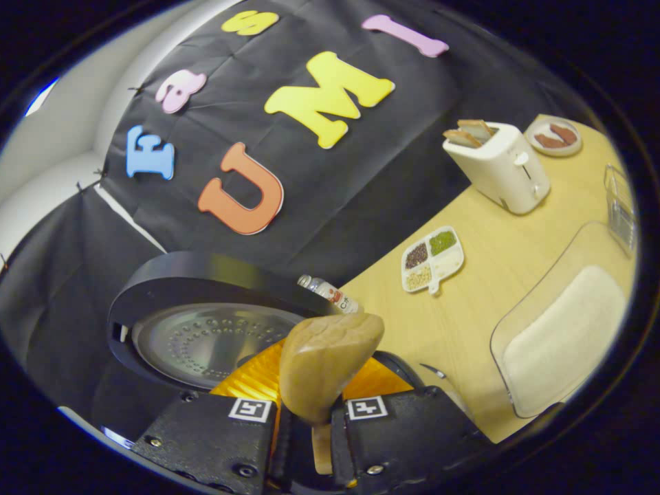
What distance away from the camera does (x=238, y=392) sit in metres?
0.069

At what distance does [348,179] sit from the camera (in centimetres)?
68.0

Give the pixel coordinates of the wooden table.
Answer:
[502,275]

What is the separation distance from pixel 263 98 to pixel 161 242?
84.8cm

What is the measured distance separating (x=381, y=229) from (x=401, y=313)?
0.349 metres

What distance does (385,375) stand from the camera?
0.281 ft

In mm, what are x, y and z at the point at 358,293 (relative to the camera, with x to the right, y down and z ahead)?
(92, 162, 685)

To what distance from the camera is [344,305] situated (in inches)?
22.35

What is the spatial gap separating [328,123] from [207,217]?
60.0 cm

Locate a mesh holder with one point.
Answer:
(620, 206)

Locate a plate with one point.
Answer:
(554, 135)

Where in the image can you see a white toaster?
(499,168)

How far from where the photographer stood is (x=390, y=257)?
0.683 meters

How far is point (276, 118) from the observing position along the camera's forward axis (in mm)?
613

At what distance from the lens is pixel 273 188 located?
717 millimetres

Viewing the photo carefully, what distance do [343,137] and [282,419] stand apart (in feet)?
2.409

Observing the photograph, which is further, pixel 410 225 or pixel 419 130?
pixel 410 225

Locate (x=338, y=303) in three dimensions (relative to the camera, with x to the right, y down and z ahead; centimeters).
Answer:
(2.4, 16.4, 55.9)

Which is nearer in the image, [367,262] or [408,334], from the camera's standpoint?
[408,334]

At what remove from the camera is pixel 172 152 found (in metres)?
0.668

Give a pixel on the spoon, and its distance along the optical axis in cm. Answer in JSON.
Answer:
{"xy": [327, 361], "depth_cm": 6.2}

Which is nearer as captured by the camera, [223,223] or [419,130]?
[419,130]

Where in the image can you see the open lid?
(200,330)
